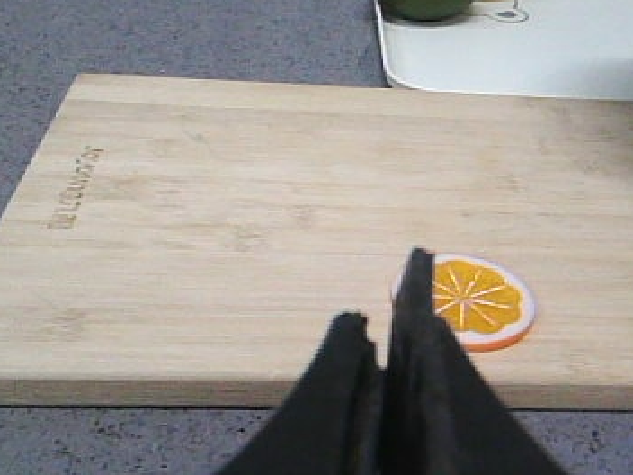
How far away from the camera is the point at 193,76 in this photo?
55.7cm

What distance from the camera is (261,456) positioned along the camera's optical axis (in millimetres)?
85

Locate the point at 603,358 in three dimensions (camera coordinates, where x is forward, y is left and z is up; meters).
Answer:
(0.333, -0.110, -0.047)

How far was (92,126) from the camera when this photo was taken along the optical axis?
1.516 feet

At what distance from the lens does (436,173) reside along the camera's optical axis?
1.445 feet

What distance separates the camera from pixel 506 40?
24.66 inches

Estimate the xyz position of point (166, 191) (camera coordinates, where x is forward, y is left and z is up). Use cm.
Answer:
(41.7, 6.9, 2.2)

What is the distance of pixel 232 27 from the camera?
24.65 inches

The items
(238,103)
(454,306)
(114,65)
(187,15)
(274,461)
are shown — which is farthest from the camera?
(187,15)

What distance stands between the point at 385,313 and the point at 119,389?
10.3 cm

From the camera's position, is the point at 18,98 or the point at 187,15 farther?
the point at 187,15

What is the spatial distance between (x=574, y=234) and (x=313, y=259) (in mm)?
123

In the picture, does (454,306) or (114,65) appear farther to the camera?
(114,65)

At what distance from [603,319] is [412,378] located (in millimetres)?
267

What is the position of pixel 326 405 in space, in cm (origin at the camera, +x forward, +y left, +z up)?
(9.6, -0.1, -1.8)

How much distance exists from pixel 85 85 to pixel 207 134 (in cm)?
8.7

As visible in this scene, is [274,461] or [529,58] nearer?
[274,461]

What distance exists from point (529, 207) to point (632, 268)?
59 millimetres

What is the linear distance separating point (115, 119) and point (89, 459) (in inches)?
8.33

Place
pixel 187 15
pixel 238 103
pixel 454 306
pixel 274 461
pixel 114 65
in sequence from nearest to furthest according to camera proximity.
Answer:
pixel 274 461
pixel 454 306
pixel 238 103
pixel 114 65
pixel 187 15

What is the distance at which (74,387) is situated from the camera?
12.75 inches

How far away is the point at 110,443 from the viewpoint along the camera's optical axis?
0.316 meters

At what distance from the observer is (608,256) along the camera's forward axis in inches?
15.26
